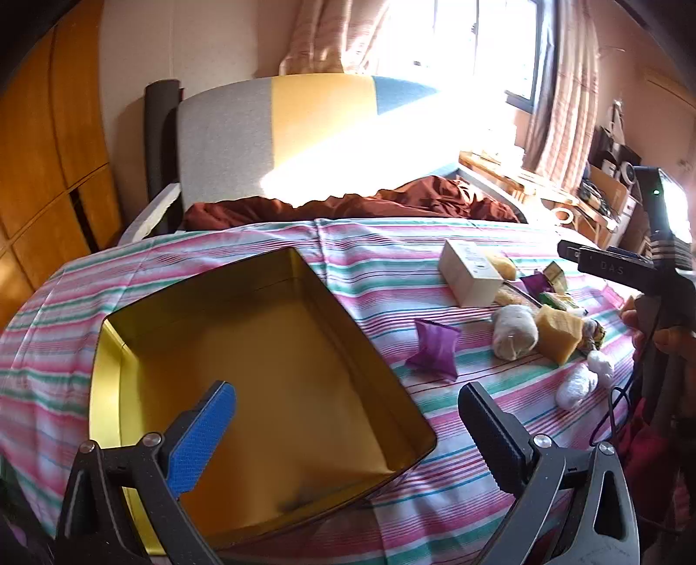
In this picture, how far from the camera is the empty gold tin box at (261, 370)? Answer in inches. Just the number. 10.1
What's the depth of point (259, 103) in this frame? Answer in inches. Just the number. 28.2
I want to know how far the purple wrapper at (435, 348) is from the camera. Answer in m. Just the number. 0.254
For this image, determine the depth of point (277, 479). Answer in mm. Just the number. 180
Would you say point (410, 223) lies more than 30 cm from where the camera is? yes
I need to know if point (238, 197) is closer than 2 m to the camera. yes
